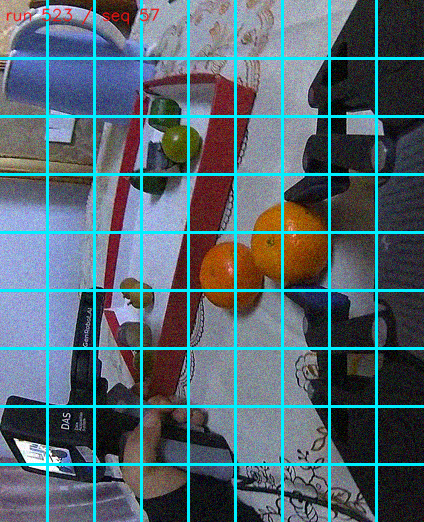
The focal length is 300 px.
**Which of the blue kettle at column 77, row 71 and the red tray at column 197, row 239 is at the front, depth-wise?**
red tray

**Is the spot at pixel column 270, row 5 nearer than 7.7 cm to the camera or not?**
Nope

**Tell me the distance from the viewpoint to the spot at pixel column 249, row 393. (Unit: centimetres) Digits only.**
20.8

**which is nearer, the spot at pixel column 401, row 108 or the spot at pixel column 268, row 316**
spot at pixel column 401, row 108

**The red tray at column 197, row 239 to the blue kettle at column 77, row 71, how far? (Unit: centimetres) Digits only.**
32.6

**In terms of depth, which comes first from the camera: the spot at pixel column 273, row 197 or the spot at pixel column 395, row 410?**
spot at pixel column 395, row 410

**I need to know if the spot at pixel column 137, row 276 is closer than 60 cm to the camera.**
Yep

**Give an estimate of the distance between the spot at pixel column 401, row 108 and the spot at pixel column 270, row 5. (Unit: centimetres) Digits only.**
23.0

